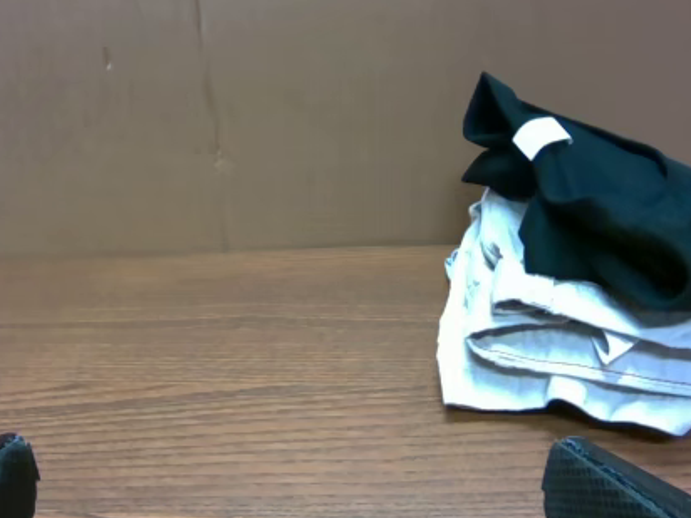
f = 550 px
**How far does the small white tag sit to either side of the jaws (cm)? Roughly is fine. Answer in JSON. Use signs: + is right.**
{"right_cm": 17}

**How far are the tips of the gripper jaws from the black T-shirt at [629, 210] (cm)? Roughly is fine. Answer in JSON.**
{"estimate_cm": 29}

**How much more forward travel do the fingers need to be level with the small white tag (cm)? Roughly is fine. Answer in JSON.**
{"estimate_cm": 30}

